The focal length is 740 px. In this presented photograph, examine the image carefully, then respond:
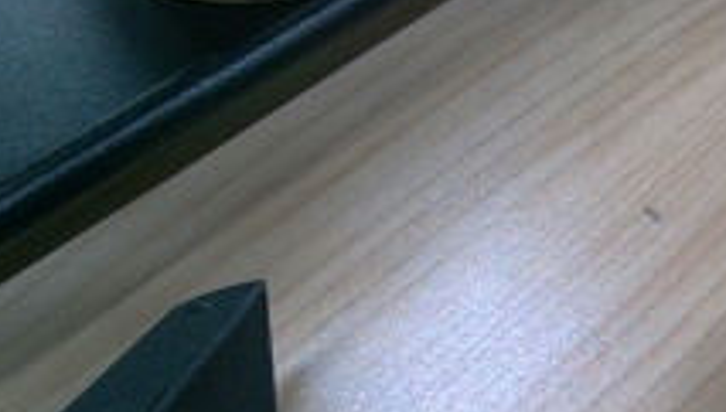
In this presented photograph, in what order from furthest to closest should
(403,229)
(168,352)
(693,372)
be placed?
(403,229) > (693,372) > (168,352)

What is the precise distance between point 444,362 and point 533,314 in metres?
0.015

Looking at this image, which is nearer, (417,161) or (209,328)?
(209,328)

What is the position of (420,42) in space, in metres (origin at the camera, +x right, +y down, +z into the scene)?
(0.012, -0.031, 0.144)

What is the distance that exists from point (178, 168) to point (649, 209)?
3.11 inches

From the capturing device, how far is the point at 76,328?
11.8 cm

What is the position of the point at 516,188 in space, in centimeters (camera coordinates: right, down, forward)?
(2.6, -0.3, 12.2)

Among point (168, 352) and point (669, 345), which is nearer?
point (168, 352)

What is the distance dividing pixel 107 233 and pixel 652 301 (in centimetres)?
8.8

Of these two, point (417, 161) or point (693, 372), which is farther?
point (417, 161)

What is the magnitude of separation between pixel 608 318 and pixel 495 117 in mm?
43

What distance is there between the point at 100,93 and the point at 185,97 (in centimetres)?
2.5

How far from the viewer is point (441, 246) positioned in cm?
11.8

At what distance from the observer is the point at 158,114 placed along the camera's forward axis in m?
0.115

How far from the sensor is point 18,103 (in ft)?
0.443

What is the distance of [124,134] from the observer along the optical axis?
11.3 centimetres

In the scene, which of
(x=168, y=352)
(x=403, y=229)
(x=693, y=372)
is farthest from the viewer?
(x=403, y=229)

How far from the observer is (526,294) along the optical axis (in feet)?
0.363

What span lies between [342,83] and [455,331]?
0.054 meters

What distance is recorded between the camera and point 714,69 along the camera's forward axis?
0.431ft

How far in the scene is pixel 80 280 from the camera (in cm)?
12.3

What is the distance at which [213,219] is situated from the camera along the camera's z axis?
126 millimetres

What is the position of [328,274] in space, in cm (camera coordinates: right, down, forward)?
(-0.5, 1.1, 11.8)
